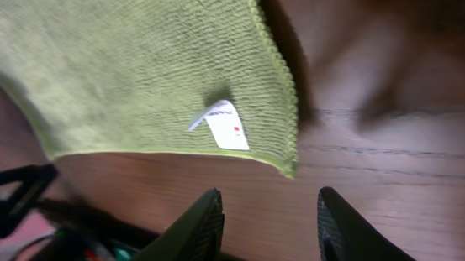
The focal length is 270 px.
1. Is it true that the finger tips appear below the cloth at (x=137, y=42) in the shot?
yes
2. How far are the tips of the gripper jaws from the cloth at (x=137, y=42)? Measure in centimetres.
10.3
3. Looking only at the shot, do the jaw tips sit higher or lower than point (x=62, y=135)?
lower
